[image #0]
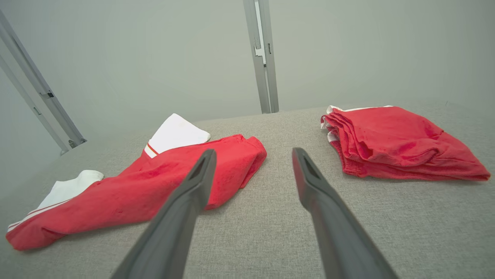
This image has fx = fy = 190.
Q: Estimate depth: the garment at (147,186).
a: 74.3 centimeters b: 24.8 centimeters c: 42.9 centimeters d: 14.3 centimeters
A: b
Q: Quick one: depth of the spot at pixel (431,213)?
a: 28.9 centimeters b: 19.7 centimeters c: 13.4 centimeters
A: b
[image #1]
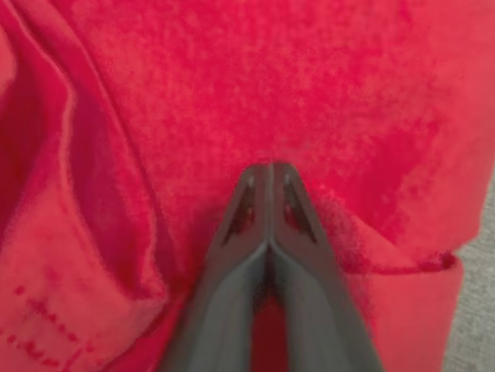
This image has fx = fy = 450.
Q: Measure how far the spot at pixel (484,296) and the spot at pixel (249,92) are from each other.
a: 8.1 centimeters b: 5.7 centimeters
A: a
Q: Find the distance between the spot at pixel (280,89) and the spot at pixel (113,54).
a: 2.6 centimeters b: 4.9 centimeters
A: b
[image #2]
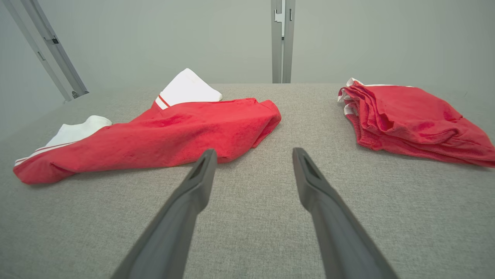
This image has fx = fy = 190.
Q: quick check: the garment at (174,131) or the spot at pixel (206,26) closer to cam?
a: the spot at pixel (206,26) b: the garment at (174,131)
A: b
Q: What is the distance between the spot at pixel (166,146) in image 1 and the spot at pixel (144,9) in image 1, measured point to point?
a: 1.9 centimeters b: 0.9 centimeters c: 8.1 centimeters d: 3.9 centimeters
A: d
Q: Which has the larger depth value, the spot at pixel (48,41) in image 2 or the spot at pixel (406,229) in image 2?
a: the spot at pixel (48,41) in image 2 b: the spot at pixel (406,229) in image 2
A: a
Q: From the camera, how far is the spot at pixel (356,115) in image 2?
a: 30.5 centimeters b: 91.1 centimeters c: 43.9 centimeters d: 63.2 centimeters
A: a
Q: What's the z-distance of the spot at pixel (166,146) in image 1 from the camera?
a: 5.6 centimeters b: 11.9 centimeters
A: b
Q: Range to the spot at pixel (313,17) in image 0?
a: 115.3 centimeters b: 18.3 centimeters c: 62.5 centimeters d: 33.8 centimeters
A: c
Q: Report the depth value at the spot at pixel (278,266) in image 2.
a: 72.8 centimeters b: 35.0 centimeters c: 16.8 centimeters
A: c
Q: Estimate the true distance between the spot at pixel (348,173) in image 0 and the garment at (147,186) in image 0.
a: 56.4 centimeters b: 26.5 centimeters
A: b
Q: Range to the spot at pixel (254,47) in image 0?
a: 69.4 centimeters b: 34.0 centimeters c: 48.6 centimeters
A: a
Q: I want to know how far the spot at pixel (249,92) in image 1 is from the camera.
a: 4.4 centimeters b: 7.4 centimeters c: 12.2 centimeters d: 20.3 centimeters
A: c
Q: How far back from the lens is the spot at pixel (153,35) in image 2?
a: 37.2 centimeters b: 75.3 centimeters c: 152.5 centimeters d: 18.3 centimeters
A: b
